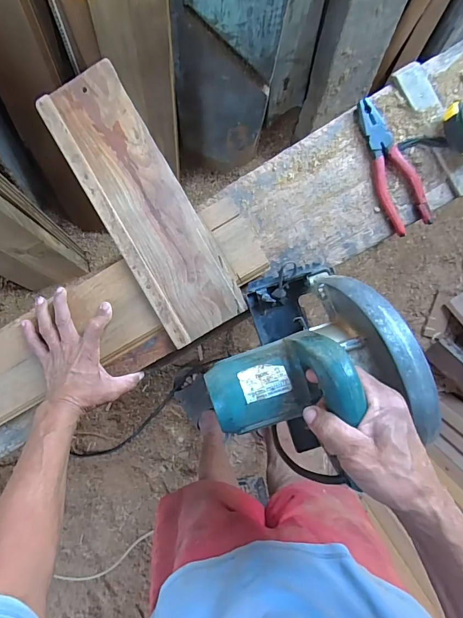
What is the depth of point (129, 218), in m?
0.52
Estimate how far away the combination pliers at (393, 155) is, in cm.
52.6
